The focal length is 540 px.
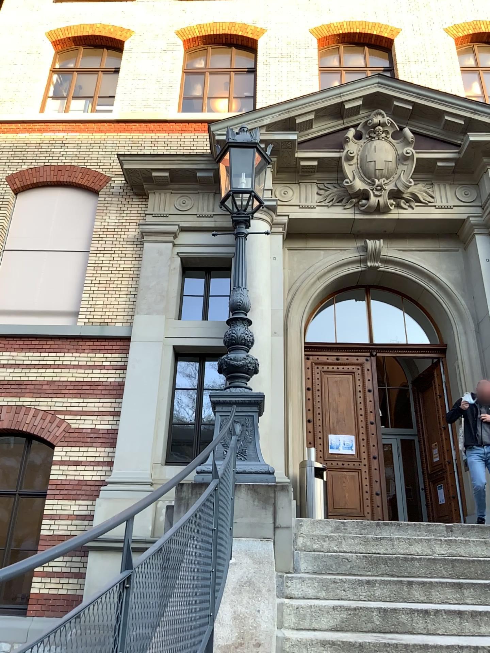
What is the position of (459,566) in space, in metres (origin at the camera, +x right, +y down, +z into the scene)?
(1.50, 1.72, 3.79)

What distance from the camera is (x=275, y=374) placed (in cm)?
486

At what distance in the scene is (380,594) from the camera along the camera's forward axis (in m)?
3.36

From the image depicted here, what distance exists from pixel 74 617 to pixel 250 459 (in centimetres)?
292

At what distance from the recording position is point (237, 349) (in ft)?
15.6

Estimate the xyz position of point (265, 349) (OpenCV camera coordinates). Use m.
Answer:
(0.20, 0.27, 4.95)

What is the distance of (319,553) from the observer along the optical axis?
392 centimetres

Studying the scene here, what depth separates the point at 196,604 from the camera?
7.72 ft

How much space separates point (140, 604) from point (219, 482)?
1.04 meters

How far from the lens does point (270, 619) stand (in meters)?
3.01

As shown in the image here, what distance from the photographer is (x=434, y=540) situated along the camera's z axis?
13.8 ft

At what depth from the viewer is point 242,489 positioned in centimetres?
402

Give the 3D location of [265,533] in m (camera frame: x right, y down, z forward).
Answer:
(0.15, 1.54, 3.90)

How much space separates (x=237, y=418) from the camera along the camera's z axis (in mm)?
4438
